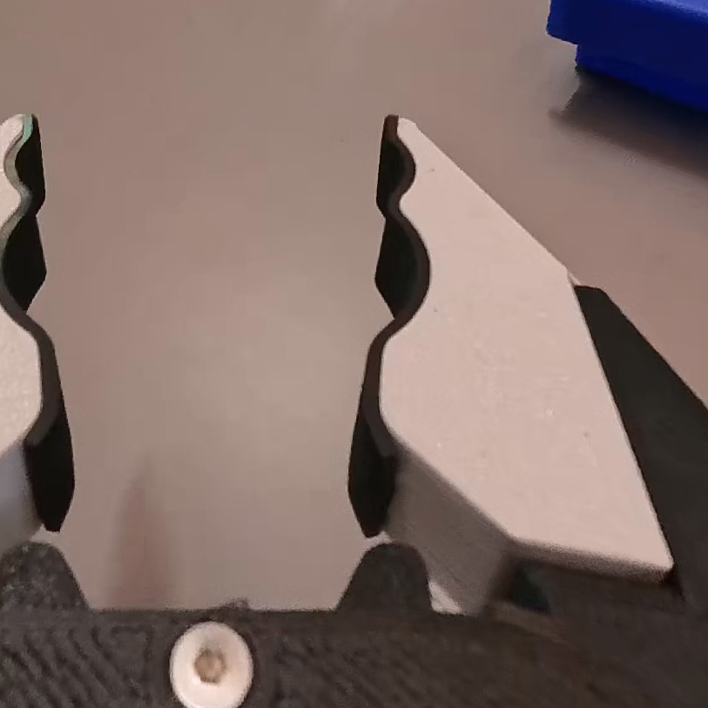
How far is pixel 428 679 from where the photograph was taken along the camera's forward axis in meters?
0.058

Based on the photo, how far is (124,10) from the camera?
297 mm

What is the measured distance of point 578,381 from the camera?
86mm

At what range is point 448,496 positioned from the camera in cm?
7.4

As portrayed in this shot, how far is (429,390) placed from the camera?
82 millimetres

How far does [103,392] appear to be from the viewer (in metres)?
0.216

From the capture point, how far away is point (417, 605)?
0.215 ft

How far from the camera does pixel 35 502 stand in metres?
0.074
